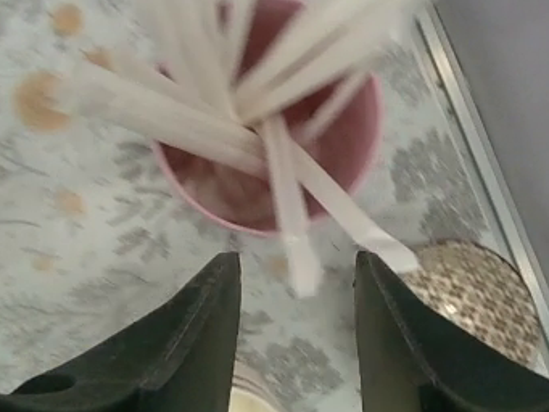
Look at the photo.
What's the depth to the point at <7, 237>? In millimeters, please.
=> Somewhere near 408 millimeters.
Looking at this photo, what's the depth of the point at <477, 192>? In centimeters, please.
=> Roughly 45.7 centimeters.
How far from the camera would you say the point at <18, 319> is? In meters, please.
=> Close to 0.410 meters.
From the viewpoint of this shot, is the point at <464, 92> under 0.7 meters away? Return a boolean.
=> true
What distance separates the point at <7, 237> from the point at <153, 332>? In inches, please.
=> 13.6 inches
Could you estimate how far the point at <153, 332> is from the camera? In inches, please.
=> Approximately 3.8 inches.
